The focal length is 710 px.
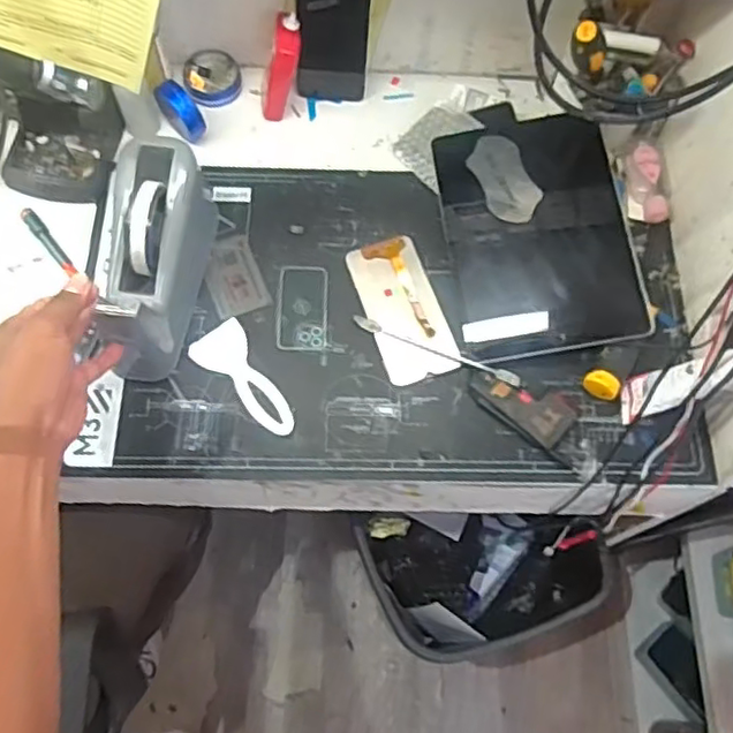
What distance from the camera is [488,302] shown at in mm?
694

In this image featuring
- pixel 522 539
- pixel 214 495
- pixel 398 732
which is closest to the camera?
pixel 214 495

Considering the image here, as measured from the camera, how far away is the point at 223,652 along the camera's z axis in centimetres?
127.2

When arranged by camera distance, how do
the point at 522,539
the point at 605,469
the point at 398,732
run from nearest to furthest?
1. the point at 605,469
2. the point at 522,539
3. the point at 398,732

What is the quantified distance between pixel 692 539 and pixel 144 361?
0.866 meters

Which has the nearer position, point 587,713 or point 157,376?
point 157,376

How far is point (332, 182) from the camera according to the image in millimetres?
757

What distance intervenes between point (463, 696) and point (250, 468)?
836mm

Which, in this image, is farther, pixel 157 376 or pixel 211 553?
pixel 211 553

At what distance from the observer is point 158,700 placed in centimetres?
123.3

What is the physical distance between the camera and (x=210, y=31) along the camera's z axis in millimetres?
817

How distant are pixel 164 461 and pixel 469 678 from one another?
86.8cm

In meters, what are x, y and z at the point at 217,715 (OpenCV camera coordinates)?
(-0.258, 0.603, 1.235)

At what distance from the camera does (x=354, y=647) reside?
4.212ft

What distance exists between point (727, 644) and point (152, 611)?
0.792 meters

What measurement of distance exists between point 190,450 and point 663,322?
472 mm

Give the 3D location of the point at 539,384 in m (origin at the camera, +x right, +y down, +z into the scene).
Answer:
(0.165, 0.017, 0.679)

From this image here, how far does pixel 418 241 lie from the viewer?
0.725m

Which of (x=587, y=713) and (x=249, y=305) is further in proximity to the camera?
(x=587, y=713)

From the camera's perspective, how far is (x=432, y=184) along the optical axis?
2.472 feet

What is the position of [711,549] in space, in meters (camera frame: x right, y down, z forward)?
(0.512, 0.271, 1.059)

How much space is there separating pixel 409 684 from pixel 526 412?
803 mm

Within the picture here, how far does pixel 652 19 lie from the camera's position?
765 millimetres
